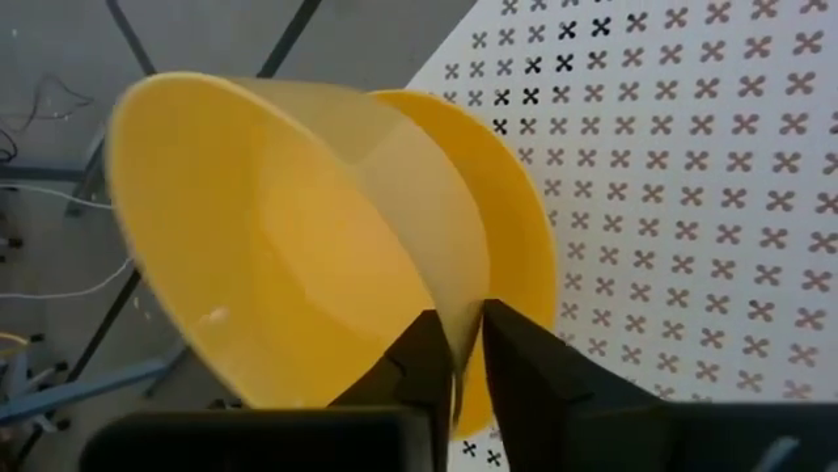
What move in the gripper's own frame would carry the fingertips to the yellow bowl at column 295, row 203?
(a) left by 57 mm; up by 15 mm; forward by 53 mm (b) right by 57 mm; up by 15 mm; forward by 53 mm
(a) left by 57 mm; up by 15 mm; forward by 53 mm
